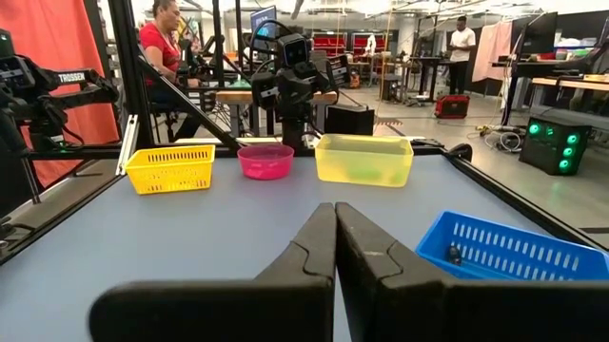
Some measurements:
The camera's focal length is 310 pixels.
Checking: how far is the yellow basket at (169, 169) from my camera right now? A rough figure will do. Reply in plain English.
The camera sees the yellow basket at (169, 169) at a depth of 542 millimetres.

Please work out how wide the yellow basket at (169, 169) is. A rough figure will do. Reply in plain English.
The width across the yellow basket at (169, 169) works out to 138 millimetres.

